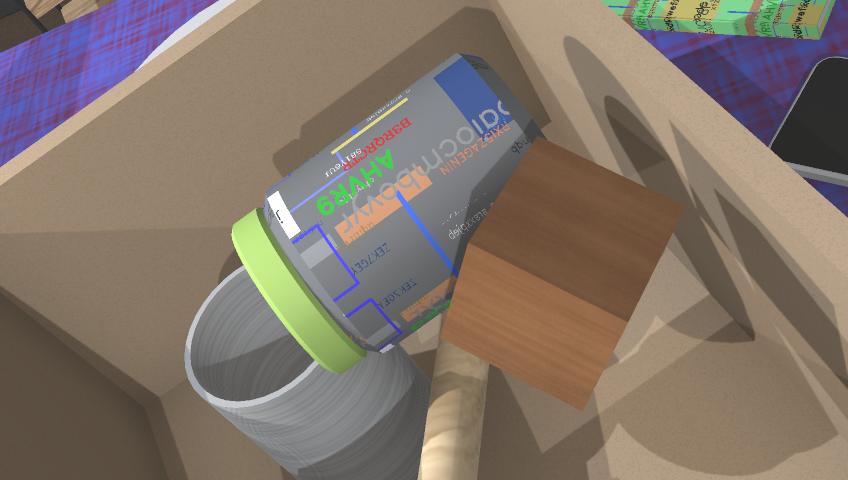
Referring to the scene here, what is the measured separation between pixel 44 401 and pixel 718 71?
1.231ft

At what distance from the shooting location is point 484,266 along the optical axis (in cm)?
35.5

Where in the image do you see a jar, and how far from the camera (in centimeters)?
(386, 213), 41.3 centimeters

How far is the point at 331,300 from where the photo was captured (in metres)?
0.416

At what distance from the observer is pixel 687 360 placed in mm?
523

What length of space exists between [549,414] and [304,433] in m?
0.115

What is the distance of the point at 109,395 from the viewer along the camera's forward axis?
61.0 centimetres

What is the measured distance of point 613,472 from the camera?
1.660 feet

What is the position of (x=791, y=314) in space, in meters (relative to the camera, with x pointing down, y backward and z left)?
(0.026, -0.414, -0.130)

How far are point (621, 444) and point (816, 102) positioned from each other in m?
0.196

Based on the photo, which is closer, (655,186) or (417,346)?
(655,186)

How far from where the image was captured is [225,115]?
21.89 inches

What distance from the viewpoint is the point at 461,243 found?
16.49 inches

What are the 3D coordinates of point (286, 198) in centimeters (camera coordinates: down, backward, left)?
(-1.5, -42.8, 5.0)

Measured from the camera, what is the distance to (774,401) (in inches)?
19.44

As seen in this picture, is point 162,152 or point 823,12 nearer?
point 162,152

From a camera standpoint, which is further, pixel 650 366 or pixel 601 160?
pixel 601 160

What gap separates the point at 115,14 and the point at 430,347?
471 mm
